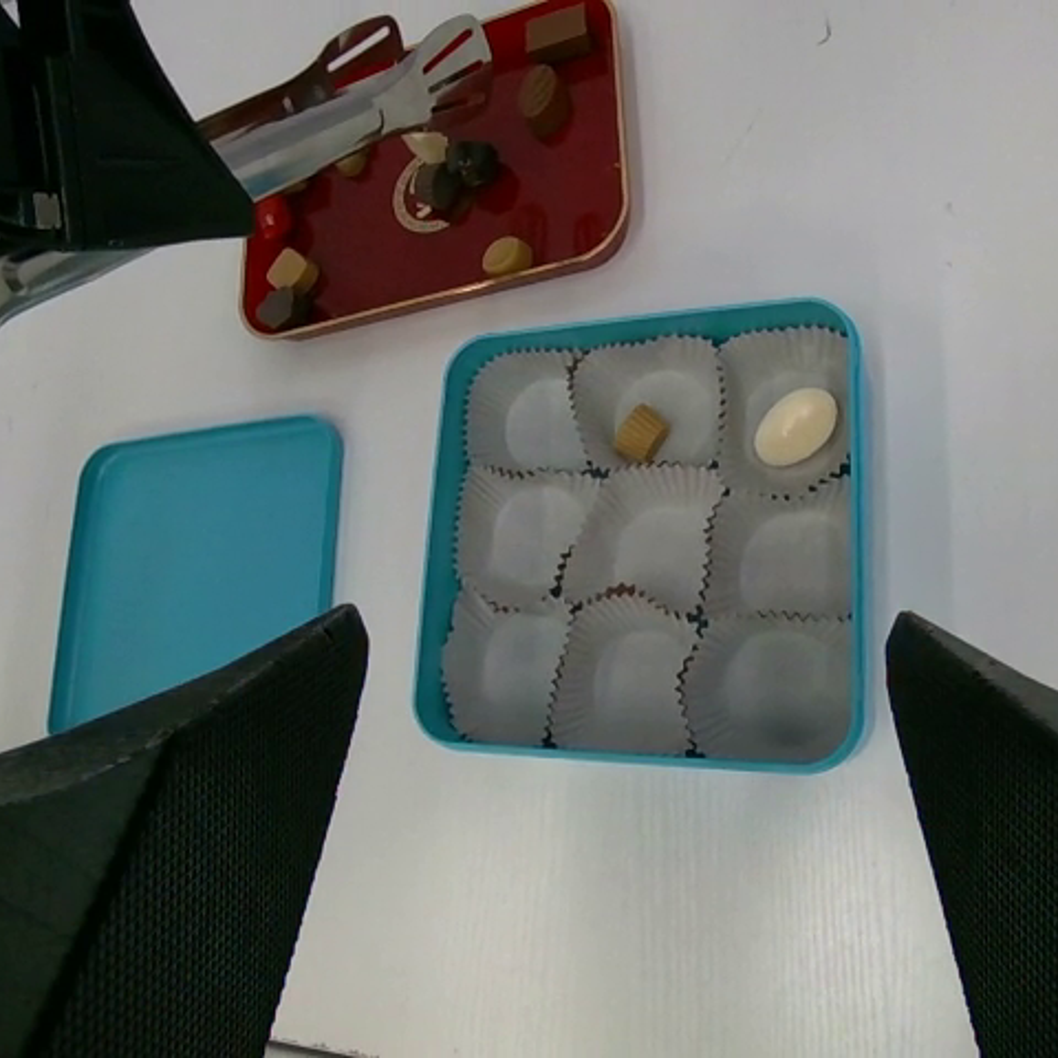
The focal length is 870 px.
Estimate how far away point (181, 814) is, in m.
0.091
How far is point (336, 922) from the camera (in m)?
0.413
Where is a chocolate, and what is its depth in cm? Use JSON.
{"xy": [543, 100], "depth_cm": 45.6}
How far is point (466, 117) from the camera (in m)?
0.491
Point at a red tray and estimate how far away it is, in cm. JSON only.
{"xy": [558, 197], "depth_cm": 45.7}
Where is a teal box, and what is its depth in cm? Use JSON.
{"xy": [715, 325], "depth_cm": 37.1}
